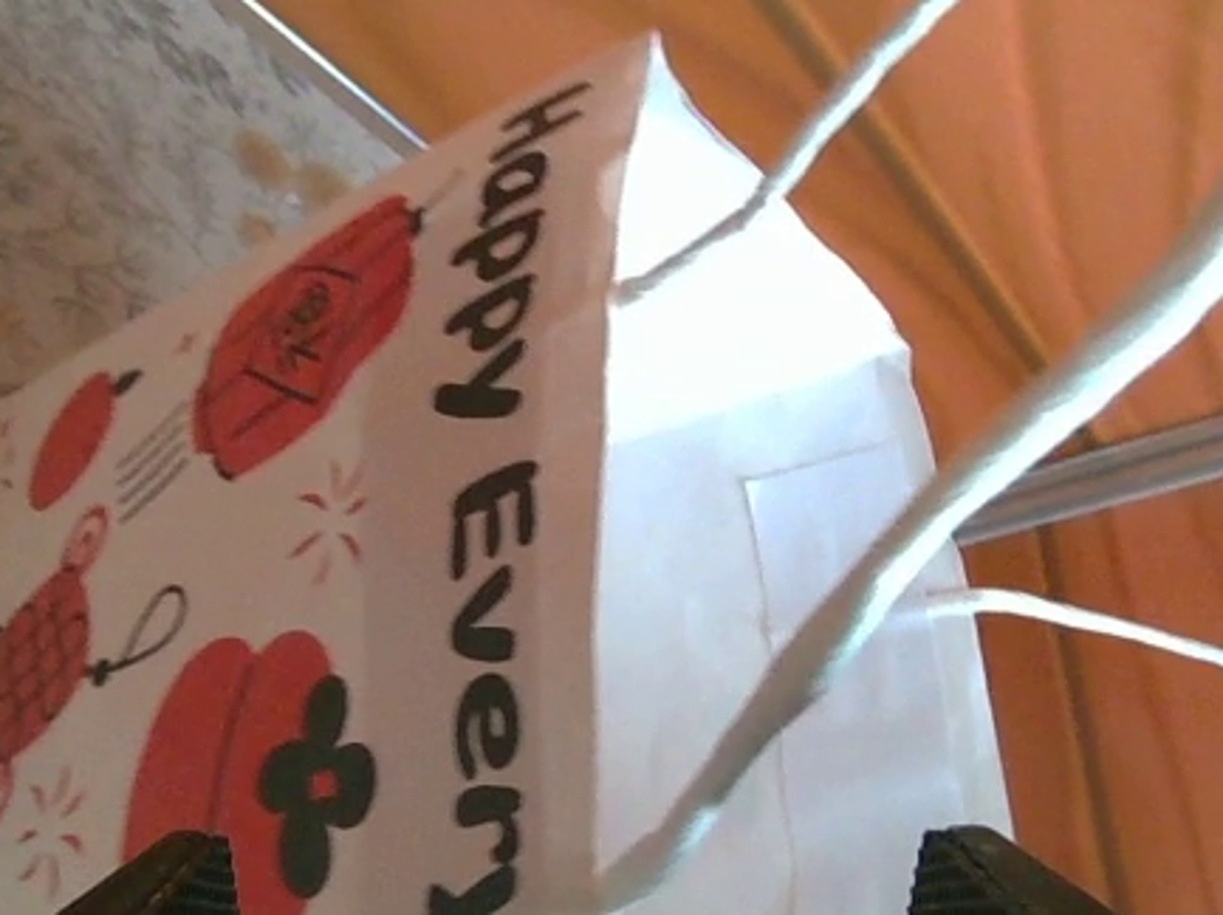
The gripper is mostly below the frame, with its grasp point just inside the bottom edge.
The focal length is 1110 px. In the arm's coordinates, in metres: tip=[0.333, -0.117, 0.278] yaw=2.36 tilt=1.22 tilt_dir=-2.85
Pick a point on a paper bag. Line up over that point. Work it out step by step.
Paper bag: pixel (218, 673)
Going straight down, the gripper lands: left of the picture
Gap right in the picture ≈ 0.019 m
Gap up in the picture ≈ 0.045 m
Picture right, in the arm's axes = (cos(yaw), sin(yaw)) = (cos(2.36), sin(2.36)) = (-0.710, 0.704)
Picture up, in the arm's axes = (-sin(yaw), cos(yaw)) = (-0.704, -0.710)
Move = gap right × picture right + gap up × picture up = 0.019 × (-0.710, 0.704) + 0.045 × (-0.704, -0.710) = (-0.045, -0.019) m
New position = tip + move = (0.333, -0.117) + (-0.045, -0.019) = (0.288, -0.136) m
Distance to move = √((-0.045)² + (-0.019)²) = 0.049 m
Lined up before moving (within 0.02 m)? 0.049 ≥ 0.02, so no
